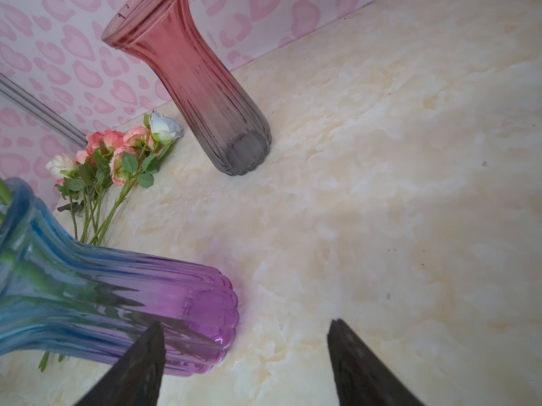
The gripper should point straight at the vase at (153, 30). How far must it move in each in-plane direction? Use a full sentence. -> Along its own axes, the gripper should go toward the vase at (153, 30) by 3.0 inches to the left and 4.9 inches up.
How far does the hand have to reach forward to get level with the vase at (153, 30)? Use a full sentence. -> The along-axis distance from the fingertips to the vase at (153, 30) works out to 7.0 inches.
